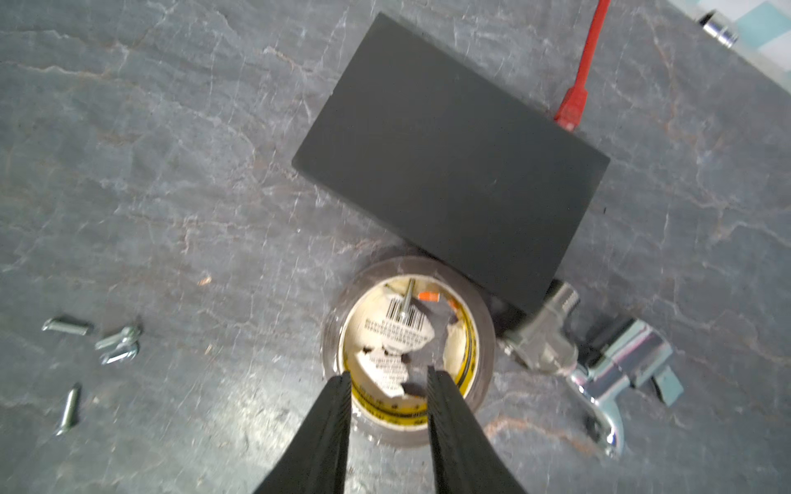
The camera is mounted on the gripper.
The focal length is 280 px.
Query: left/right + up/down from the gripper's centerline to the screw at 67,420
Answer in a sentence.
Result: Move 19.0 centimeters left and 7.4 centimeters down.
Query: What left-right shift would put the TCP in line with the tape roll at 366,338? Tell me briefly.
Result: Approximately 1.5 centimeters left.
Query: What forward advance puts the fingertips level with the screw at 67,420? Answer in a sentence.
Result: I'd say 3.6 centimeters.
Query: What's the remaining forward stroke to the tape roll at 366,338? Answer in a sentence.
Result: I'd say 6.2 centimeters.
